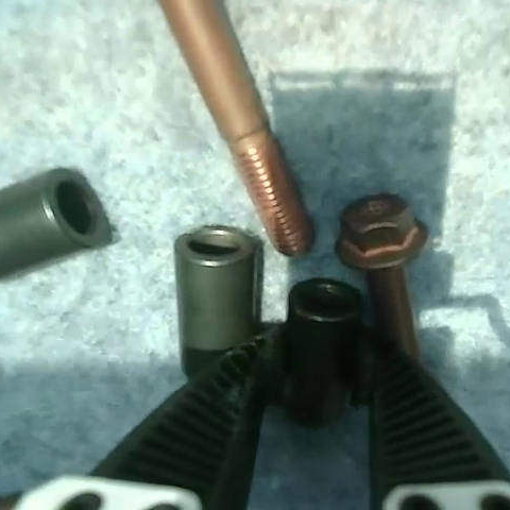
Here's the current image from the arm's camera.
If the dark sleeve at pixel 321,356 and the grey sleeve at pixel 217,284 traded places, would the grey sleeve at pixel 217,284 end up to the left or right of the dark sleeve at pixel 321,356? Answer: Right
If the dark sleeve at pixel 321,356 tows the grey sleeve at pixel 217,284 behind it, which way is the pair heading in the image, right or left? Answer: Right
